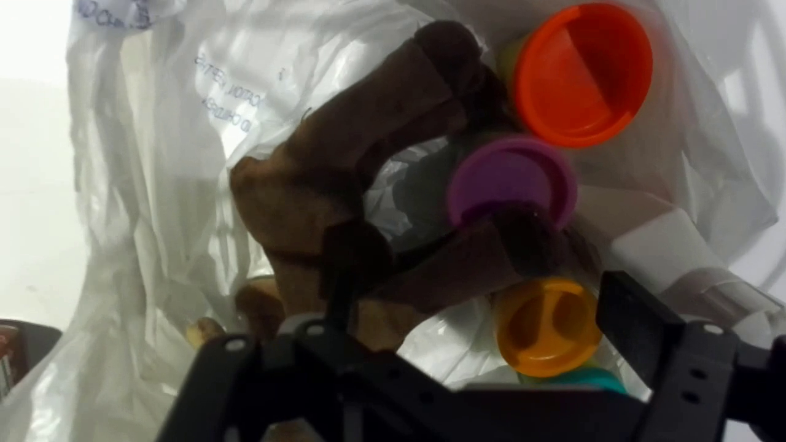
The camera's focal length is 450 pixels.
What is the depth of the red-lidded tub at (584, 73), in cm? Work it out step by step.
Actual size ≈ 5.1 cm
Opposite edges: (541, 23), (625, 127)
Size in pixels = sqrt((625 - 541)^2 + (127 - 23)^2) = 134 px
Depth = focal length * actual size / size in pixels = 450 * 5.1 / 134 = 17.1 cm
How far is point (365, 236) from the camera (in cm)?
19.4
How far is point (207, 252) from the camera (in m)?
0.22
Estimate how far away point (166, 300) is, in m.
0.21
